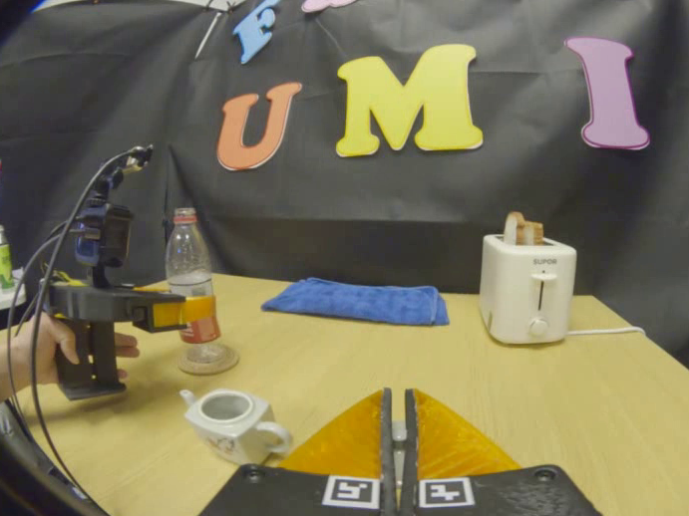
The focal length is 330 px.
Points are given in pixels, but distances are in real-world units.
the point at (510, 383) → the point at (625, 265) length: 42.7 centimetres
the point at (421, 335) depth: 48.8 centimetres
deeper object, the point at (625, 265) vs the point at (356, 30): the point at (356, 30)
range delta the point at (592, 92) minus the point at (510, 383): 7.8 centimetres
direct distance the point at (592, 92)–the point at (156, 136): 132.1 centimetres
